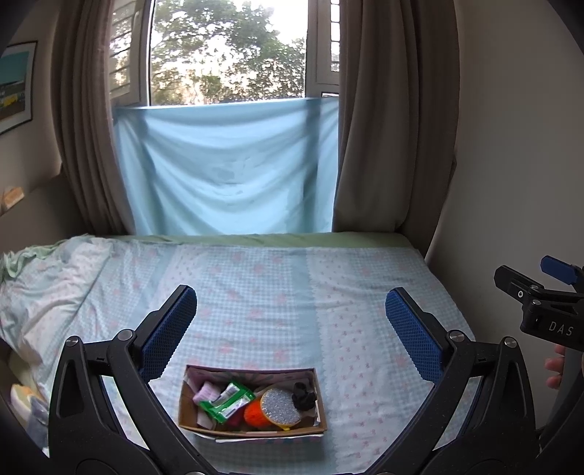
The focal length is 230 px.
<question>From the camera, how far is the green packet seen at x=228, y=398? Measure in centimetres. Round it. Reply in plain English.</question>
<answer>The camera is separated from the green packet seen at x=228, y=398 by 38 centimetres.</answer>
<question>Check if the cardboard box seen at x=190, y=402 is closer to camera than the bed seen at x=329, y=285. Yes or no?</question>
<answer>Yes</answer>
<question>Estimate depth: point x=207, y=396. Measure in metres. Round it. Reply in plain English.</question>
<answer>Looking through the camera, point x=207, y=396 is about 0.38 metres away.</answer>
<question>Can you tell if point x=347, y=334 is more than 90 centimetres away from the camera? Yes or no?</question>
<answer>No</answer>
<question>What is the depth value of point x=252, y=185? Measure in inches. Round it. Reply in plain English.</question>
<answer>Point x=252, y=185 sits 44 inches from the camera.</answer>
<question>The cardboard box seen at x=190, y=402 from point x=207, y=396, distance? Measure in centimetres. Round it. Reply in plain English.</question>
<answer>Between the cardboard box seen at x=190, y=402 and point x=207, y=396, the distance is 5 centimetres.</answer>
